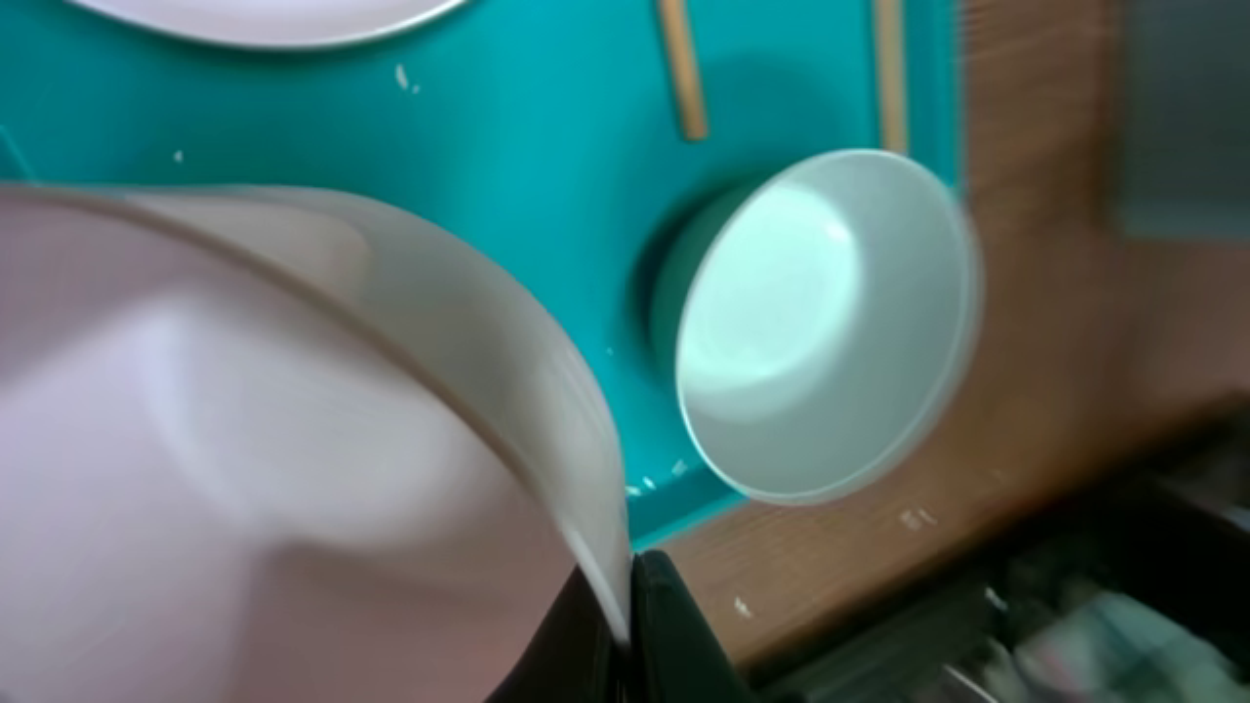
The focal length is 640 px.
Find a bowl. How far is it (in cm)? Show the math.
Location: (817, 299)
Endpoints: (767, 182), (888, 468)
Size in pixels = √((888 − 767)² + (468 − 182)²) = 311 px
Physical size ≈ 11.8 cm
Depth = focal length × physical size ÷ size in pixels = 640 × 11.8 ÷ 311 = 24.3 cm
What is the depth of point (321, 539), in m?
0.139
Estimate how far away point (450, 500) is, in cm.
13.2
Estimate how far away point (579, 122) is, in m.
0.208
